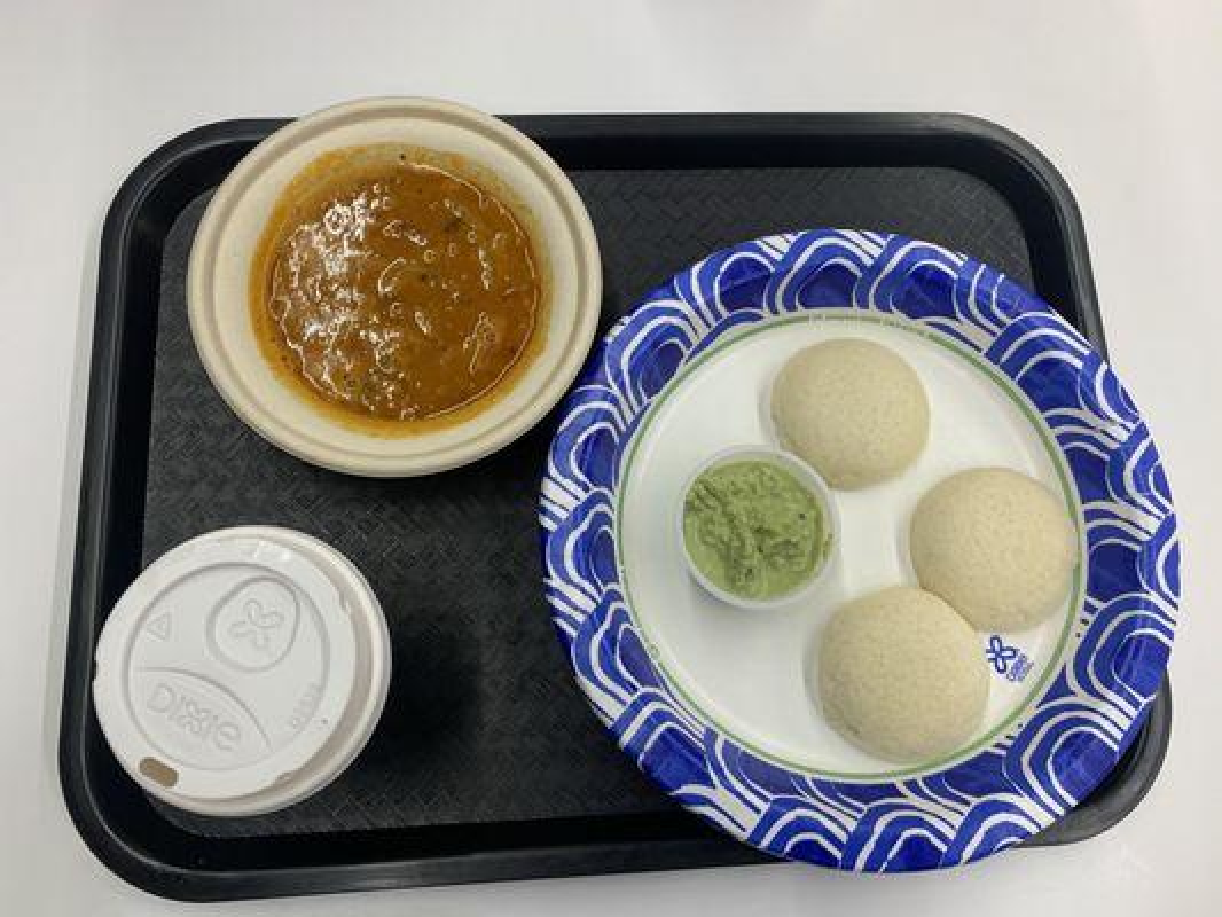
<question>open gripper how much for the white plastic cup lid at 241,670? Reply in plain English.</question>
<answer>Edge to edge, the white plastic cup lid at 241,670 spans 9.2 centimeters.</answer>
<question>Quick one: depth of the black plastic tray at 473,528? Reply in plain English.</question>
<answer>The z-distance from the camera to the black plastic tray at 473,528 is 47.3 centimeters.</answer>
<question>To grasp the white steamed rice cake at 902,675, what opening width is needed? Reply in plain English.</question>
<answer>A gripper closing on the white steamed rice cake at 902,675 needs an opening of about 6.3 centimeters.</answer>
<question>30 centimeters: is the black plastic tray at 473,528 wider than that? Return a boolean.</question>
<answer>true</answer>
